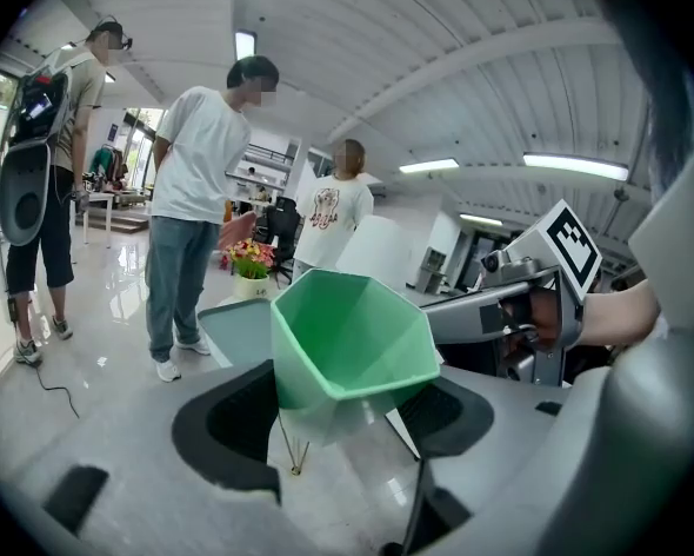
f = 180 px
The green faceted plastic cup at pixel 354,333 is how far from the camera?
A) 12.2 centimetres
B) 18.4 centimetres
A) 12.2 centimetres
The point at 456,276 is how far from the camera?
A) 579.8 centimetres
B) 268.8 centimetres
A) 579.8 centimetres
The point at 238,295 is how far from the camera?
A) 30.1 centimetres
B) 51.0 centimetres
B) 51.0 centimetres
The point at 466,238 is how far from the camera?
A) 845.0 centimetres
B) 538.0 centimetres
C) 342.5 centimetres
B) 538.0 centimetres
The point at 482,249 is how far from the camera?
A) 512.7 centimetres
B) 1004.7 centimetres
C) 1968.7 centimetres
A) 512.7 centimetres
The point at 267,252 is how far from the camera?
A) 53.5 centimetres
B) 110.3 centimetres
A) 53.5 centimetres
